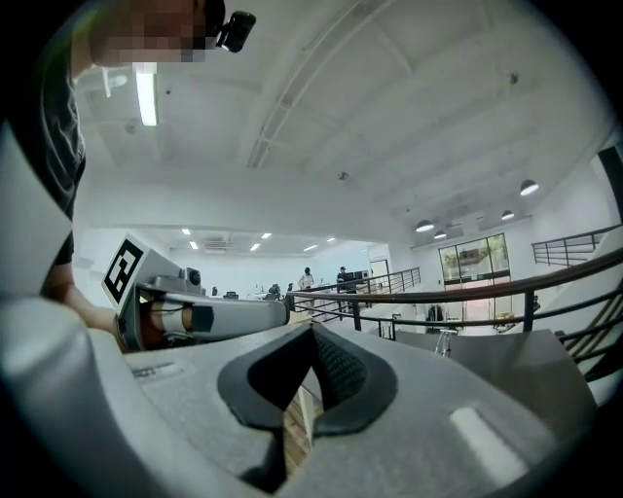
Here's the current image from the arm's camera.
> Tell me how far into the scene the surface at 272,223 sits, measured from the camera. In metres, please. A rough figure will do. Leave out the unit.
2.7
> Given the surface at 187,166 and the surface at 382,133, return the one closer to the camera.
surface at 187,166
> Depth order question: does the surface at 366,145 come after the surface at 427,176 going away from the camera?
no
> Along the viewing direction, how far away is the surface at 259,182 (metres)? A rough figure will do. Leave out the unit.
2.6
> Distance of the surface at 294,207 from camera < 5 m?
yes
> If you stretched a string from the surface at 272,223 straight to the surface at 294,207, how long would it be (metres)? A rough figure will do. Leave out the unit.
0.6
> What distance is there between the surface at 366,145 and the surface at 187,166 (metres)? A rough figure will do. Leave out the unit.
3.4
